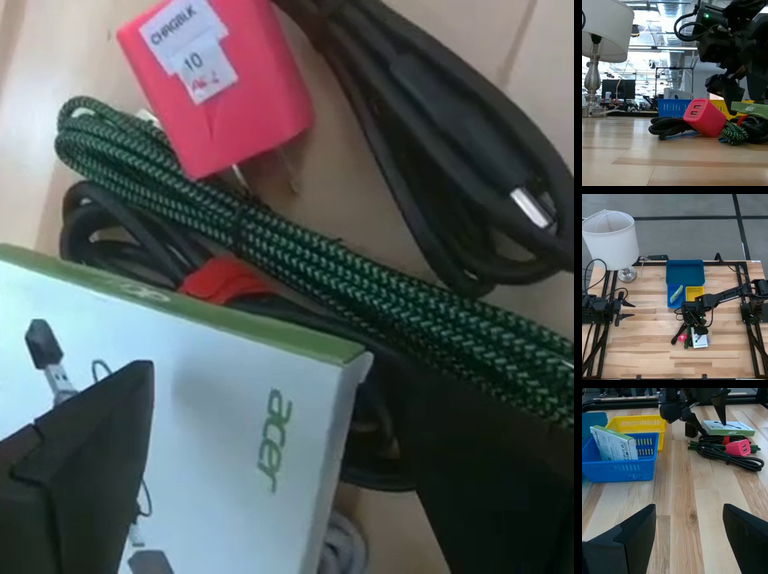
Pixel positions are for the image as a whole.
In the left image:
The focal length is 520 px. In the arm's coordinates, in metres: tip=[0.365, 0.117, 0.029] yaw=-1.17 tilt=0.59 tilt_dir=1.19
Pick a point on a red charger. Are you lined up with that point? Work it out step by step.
Red charger: at (214, 79)
Going straight down, the gripper lands at: (273, 379)
Offset right in the picture ≈ -0.013 m
Offset up in the picture ≈ 0.066 m
Picture right, in the arm's axes = (cos(yaw), sin(yaw)) = (cos(-1.17), sin(-1.17)) = (0.390, -0.921)
Picture up, in the arm's axes = (-sin(yaw), cos(yaw)) = (0.921, 0.390)
Move = offset right × picture right + offset up × picture up = -0.013 × (0.390, -0.921) + 0.066 × (0.921, 0.390) = (0.056, 0.038) m
Goal = tip + move = (0.365, 0.117) + (0.056, 0.038) = (0.421, 0.155) m
Distance to move = √(0.056² + 0.038²) = 0.068 m
Lined up (within 0.02 m)? 0.068 ≥ 0.02, so no
